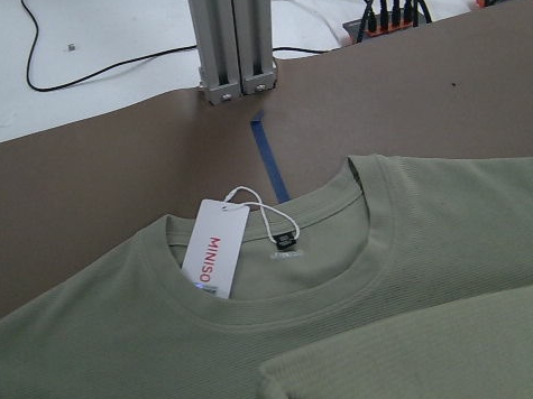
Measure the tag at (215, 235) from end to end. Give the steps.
Actual span ≈ 7.3 cm
Edges: (203, 290), (224, 202)
Span in pixels = √((224 - 203)² + (290 - 202)²) = 90 px
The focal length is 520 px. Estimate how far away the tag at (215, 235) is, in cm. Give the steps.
Distance = focal length × actual span / span in pixels = 520 × 7.3 / 90 = 42.2 cm
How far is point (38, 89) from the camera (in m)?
0.663
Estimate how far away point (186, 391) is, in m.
0.354
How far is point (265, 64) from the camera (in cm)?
46.1
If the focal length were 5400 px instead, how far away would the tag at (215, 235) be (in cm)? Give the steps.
Distance = focal length × actual span / span in pixels = 5400 × 7.3 / 90 = 438.0 cm
